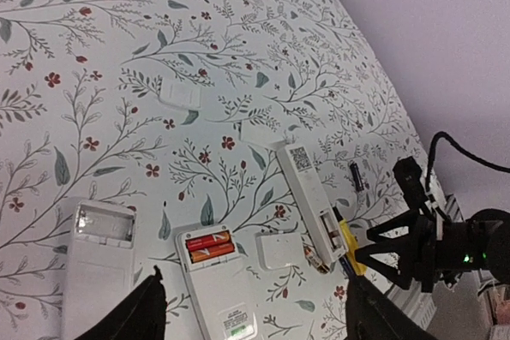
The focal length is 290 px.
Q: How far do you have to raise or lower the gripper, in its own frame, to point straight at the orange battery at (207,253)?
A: Down: 4.1 inches
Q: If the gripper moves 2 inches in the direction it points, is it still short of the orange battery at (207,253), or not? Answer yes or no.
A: Yes
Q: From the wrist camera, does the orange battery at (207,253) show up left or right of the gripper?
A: Left
